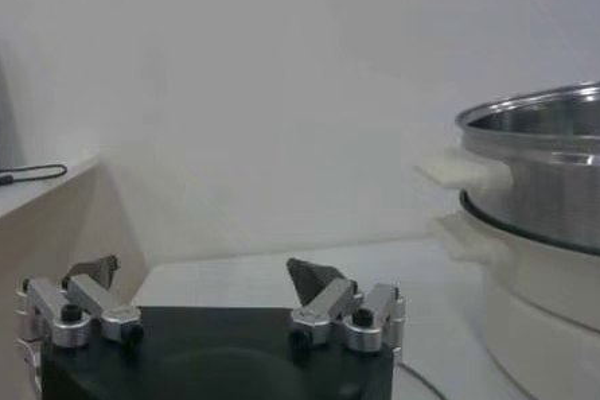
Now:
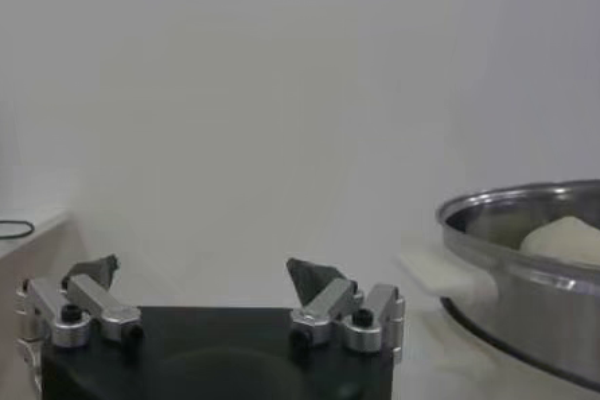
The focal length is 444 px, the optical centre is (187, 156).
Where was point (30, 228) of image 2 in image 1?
[63, 169]
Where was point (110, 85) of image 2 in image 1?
[130, 30]
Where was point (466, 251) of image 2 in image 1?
[483, 147]
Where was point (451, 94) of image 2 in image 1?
[477, 10]
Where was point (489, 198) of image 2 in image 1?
[512, 105]
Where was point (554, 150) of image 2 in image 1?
[590, 58]
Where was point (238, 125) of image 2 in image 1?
[258, 60]
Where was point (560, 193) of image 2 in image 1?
[588, 94]
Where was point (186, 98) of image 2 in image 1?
[205, 37]
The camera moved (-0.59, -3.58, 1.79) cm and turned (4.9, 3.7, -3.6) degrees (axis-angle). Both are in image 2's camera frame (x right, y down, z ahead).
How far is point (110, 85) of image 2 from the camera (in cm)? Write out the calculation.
Same point in image 1: (130, 30)
Lens distortion: small
Corrected for the turn = (130, 30) rotated by (-4.9, -3.7, 3.6) degrees = (109, 65)
Disparity in y = 65 - 85 = -20 px
Pixels from centre = 65 - 156 = -91 px
Depth = (focal length · move down - pixels from centre · move ahead) / disparity = (444 · (-3.58) - (-91) · 1.79) / (-20) = (-1589.52 - (-162.89)) / (-20) = -1426.63 / (-20) = 71.3 cm
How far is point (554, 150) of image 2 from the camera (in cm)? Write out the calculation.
Same point in image 1: (590, 58)
Lens distortion: small
Corrected for the turn = (590, 58) rotated by (-4.9, -3.7, 3.6) degrees = (540, 124)
Disparity in y = 124 - 150 = -26 px
Pixels from centre = 124 - 156 = -32 px
Depth = (focal length · move down - pixels from centre · move ahead) / disparity = (444 · (-3.58) - (-32) · 1.79) / (-26) = (-1589.52 - (-57.28)) / (-26) = -1532.24 / (-26) = 58.9 cm
